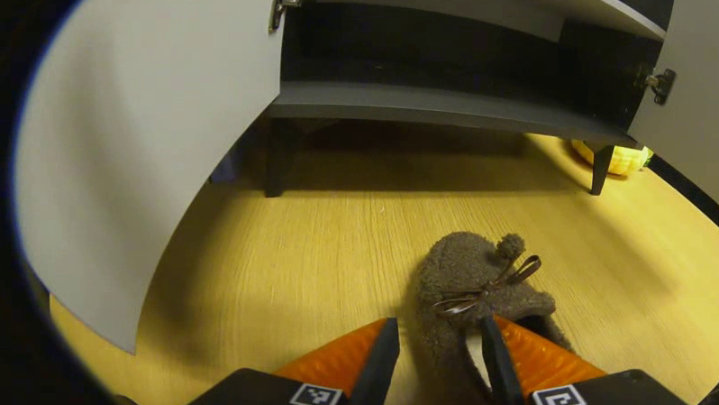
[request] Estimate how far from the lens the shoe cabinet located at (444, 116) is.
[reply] 25.1 cm
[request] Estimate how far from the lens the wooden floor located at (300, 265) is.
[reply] 25.0 cm
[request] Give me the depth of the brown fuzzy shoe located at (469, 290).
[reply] 16.8 cm
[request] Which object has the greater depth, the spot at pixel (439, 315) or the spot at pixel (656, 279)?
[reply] the spot at pixel (656, 279)
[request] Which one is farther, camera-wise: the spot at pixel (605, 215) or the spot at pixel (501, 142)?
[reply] the spot at pixel (501, 142)
